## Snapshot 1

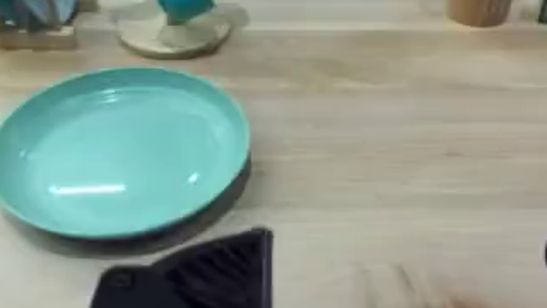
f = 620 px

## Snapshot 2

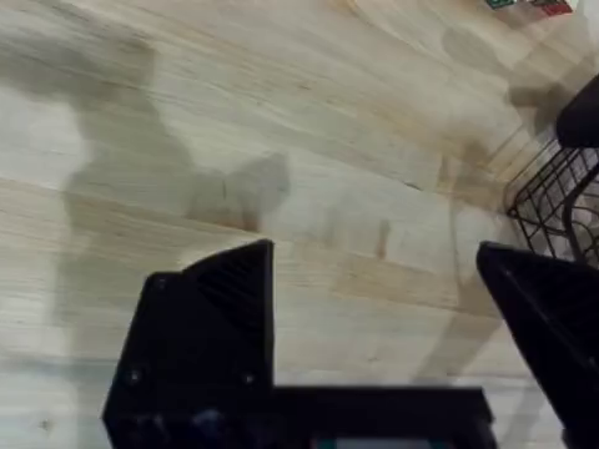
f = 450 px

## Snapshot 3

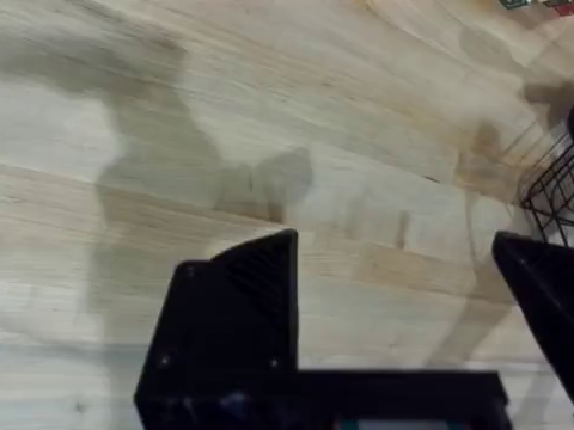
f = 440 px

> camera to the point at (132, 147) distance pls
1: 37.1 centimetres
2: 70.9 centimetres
1: 37.1 centimetres
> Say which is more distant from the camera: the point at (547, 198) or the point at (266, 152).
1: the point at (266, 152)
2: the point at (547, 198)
2: the point at (547, 198)
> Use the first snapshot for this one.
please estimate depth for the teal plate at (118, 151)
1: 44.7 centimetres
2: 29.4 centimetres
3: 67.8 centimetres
1: 44.7 centimetres
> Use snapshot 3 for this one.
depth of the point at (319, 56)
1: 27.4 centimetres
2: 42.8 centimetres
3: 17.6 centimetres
2: 42.8 centimetres
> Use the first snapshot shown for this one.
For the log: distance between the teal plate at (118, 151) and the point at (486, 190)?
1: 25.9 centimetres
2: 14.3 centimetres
1: 25.9 centimetres
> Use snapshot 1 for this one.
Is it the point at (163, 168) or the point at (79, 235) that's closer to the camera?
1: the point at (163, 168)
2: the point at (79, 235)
2: the point at (79, 235)
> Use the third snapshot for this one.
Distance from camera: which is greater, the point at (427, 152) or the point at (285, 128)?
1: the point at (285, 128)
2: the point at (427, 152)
2: the point at (427, 152)
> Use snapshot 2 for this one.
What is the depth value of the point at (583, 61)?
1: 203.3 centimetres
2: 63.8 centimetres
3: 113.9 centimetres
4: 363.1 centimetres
2: 63.8 centimetres
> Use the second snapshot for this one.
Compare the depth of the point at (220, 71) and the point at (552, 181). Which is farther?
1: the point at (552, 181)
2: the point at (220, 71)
1: the point at (552, 181)
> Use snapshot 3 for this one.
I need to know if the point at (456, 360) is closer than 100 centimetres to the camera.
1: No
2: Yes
2: Yes
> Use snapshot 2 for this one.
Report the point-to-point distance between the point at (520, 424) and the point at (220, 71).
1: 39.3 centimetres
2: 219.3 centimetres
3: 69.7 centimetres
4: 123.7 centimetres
3: 69.7 centimetres
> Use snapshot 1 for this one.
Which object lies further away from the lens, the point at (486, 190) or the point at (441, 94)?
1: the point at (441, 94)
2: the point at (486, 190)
1: the point at (441, 94)
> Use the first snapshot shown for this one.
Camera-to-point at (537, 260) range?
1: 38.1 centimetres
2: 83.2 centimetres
1: 38.1 centimetres
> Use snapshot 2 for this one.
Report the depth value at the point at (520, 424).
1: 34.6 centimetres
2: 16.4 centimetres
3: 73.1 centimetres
3: 73.1 centimetres
